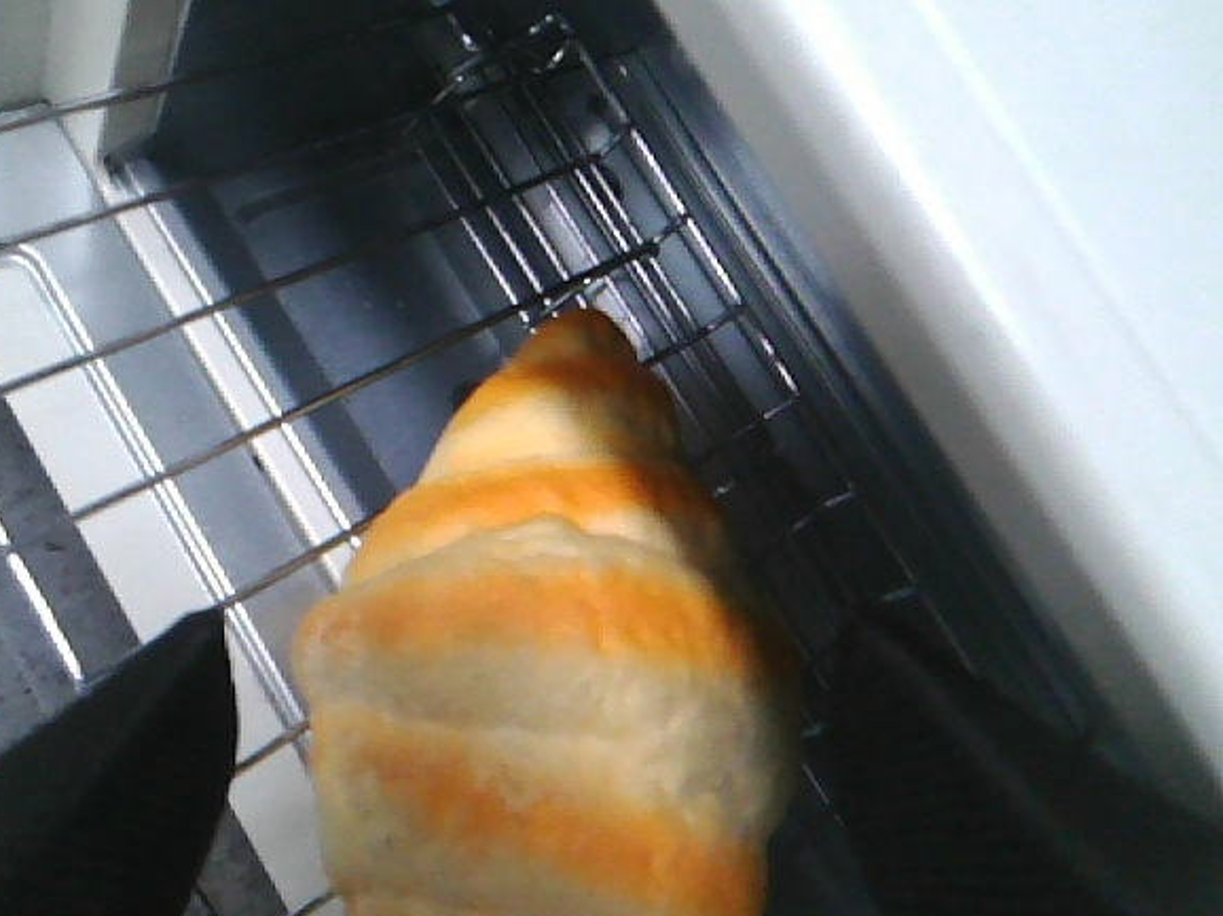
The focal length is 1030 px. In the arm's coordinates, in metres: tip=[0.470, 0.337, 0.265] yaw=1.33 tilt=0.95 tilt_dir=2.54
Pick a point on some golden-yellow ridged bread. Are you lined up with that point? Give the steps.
Golden-yellow ridged bread: at (542, 678)
Where the gripper would land if lowered straight down: (482, 723)
Gap right in the picture ≈ 0.007 m
Gap up in the picture ≈ 0.005 m
Picture right, in the arm's axes = (cos(yaw), sin(yaw)) = (cos(1.33), sin(1.33)) = (0.238, 0.971)
Picture up, in the arm's axes = (-sin(yaw), cos(yaw)) = (-0.971, 0.238)
Move = gap right × picture right + gap up × picture up = 0.007 × (0.238, 0.971) + 0.005 × (-0.971, 0.238) = (-0.003, 0.008) m
Goal = tip + move = (0.470, 0.337) + (-0.003, 0.008) = (0.467, 0.345) m
Length of the move = √((-0.003)² + 0.008²) = 0.009 m
Lined up (within 0.02 m)? 0.009 < 0.02, so yes
